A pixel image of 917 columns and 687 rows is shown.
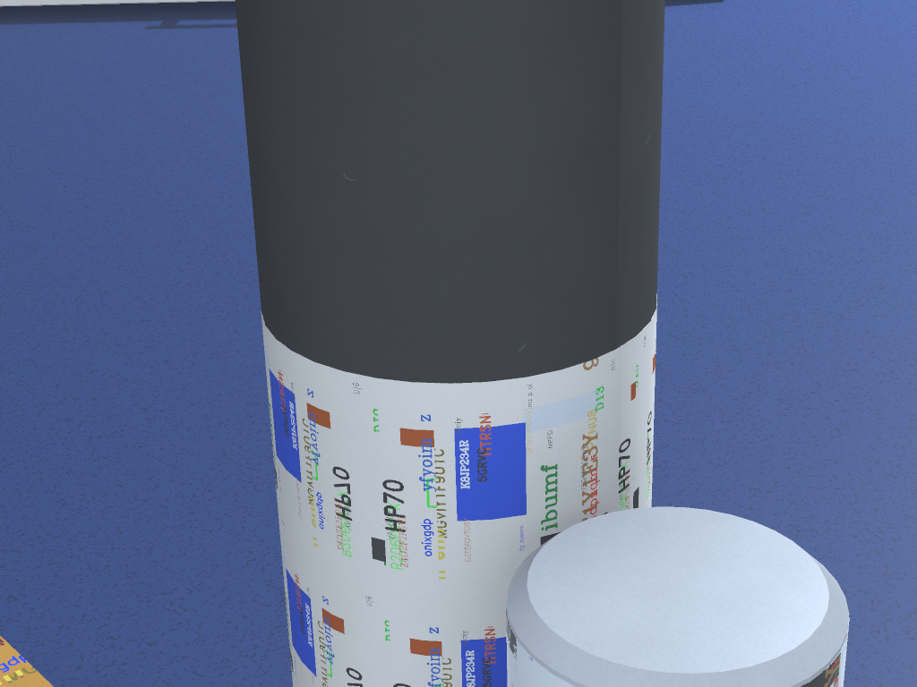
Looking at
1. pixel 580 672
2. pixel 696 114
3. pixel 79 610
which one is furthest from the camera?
pixel 696 114

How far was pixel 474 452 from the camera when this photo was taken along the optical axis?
325 mm

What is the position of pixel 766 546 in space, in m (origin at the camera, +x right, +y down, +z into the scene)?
(0.062, 0.041, 0.322)

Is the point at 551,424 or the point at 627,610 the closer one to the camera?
the point at 627,610

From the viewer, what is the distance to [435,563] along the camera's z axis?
13.26 inches

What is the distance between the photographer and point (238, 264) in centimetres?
79.8

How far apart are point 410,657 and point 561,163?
0.379 ft

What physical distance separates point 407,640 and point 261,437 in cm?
29.2

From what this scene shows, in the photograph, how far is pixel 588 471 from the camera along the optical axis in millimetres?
337

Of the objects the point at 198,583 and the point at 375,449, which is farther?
the point at 198,583

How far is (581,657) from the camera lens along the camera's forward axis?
0.292 metres

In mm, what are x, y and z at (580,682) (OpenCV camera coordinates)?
(22, 61, 290)

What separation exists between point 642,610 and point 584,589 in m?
0.013

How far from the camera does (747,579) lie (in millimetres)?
312

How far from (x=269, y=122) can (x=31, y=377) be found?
40.1 centimetres

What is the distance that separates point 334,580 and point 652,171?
112mm

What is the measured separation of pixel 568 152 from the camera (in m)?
0.305

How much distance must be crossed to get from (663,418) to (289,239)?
33.8cm

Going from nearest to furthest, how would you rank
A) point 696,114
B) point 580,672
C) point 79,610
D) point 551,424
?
point 580,672, point 551,424, point 79,610, point 696,114

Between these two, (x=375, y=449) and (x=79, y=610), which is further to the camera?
(x=79, y=610)

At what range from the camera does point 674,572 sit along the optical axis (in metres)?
0.315

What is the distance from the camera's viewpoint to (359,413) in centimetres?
32.7

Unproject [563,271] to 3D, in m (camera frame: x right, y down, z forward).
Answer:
(0.021, -0.014, 0.314)
